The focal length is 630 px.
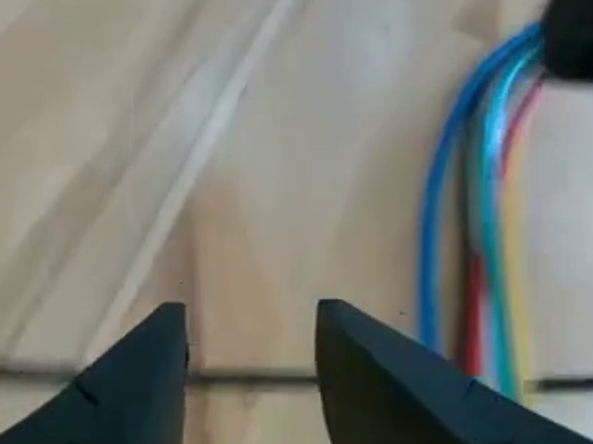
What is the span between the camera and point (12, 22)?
232mm

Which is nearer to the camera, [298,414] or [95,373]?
[95,373]

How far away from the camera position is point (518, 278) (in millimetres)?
228

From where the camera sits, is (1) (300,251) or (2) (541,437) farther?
(1) (300,251)

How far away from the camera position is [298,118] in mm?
241

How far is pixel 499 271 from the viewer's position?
225mm

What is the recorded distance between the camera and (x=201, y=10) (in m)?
0.260

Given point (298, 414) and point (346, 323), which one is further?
point (298, 414)

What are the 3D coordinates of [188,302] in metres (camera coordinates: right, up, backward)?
(-0.034, -0.025, -0.191)

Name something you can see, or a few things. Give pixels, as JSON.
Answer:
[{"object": "ziptie", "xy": [60, 373]}]

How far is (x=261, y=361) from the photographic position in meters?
0.189

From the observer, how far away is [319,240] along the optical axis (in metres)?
0.216

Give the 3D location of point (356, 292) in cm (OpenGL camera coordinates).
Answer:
(1.9, -2.3, -20.9)

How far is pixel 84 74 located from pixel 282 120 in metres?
0.078

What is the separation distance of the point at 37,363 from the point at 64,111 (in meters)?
0.094

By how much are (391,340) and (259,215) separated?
0.429 feet

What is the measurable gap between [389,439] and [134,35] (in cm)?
21.0

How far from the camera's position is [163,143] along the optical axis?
0.720ft
